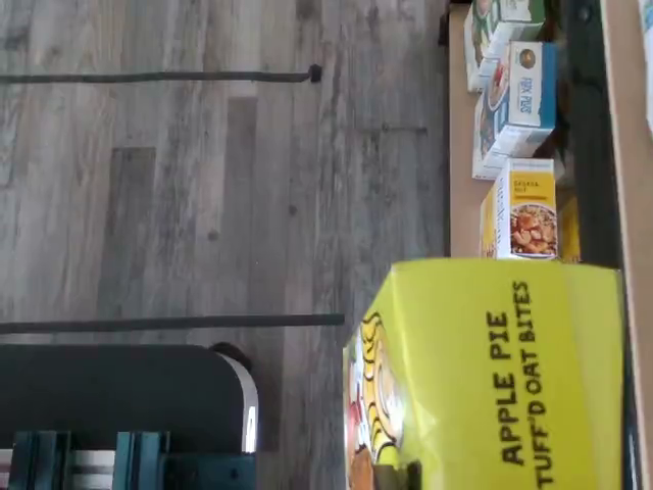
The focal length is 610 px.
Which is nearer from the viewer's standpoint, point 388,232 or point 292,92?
point 388,232

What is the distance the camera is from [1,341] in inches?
41.94

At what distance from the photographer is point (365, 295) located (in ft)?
3.462

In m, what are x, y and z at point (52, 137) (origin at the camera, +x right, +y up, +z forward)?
(-0.532, 0.223, 1.166)

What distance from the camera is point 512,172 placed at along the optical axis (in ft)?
2.649

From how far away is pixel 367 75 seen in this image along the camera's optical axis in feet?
3.817

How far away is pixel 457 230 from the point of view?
3.285ft

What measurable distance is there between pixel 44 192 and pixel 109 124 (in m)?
0.173

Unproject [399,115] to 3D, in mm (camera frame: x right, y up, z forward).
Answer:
(119, 259, 1139)

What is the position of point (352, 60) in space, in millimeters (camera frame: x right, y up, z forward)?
(33, 371, 1172)

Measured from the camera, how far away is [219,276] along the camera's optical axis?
107.8cm

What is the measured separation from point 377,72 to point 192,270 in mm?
502

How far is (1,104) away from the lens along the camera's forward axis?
46.79 inches

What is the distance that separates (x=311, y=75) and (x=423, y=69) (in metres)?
0.212

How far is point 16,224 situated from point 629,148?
1.079 m

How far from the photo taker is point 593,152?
36.8 centimetres

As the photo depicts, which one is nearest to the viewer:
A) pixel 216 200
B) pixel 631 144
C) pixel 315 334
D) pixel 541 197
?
pixel 631 144

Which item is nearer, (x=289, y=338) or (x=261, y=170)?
(x=289, y=338)

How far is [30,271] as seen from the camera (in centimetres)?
109.8

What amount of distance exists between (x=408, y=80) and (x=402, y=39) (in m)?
0.087

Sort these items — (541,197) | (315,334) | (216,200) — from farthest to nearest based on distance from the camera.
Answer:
(216,200) > (315,334) > (541,197)

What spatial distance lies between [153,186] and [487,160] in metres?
0.595
